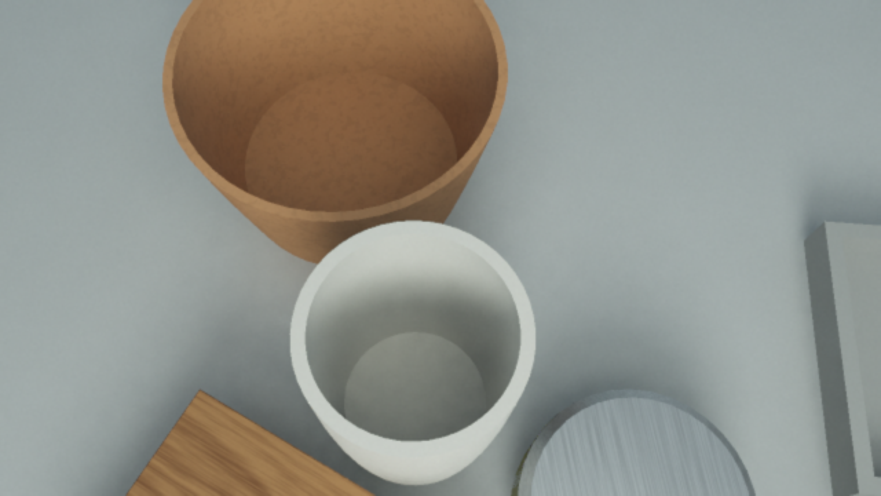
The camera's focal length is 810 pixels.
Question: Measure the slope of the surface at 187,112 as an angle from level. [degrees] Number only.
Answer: 81

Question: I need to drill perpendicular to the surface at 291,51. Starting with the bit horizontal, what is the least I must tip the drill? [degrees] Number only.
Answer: 10

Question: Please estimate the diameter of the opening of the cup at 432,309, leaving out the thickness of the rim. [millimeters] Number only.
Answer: 63

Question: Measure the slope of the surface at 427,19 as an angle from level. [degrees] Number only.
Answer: 80

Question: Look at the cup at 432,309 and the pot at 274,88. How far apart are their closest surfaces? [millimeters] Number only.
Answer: 15

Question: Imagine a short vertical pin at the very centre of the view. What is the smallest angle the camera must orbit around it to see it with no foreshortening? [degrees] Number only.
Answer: 67

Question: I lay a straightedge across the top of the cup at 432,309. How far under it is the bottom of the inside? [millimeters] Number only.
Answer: 90

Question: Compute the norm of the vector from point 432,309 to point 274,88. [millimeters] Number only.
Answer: 137

